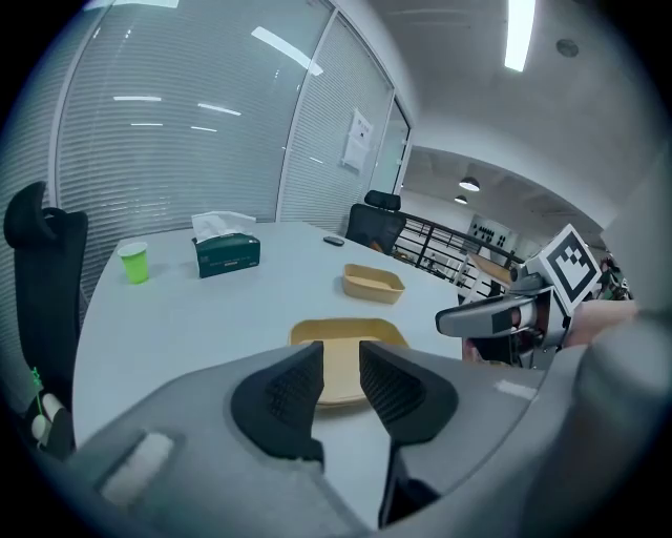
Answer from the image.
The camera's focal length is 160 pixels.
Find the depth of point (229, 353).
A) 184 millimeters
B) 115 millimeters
A
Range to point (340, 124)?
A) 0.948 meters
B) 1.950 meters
A
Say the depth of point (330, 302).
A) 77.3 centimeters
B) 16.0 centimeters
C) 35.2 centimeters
C
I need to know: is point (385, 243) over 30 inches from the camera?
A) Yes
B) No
A
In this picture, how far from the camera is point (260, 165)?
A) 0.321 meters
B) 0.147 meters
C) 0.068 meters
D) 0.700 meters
D
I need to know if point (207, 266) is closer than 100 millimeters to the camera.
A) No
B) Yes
A
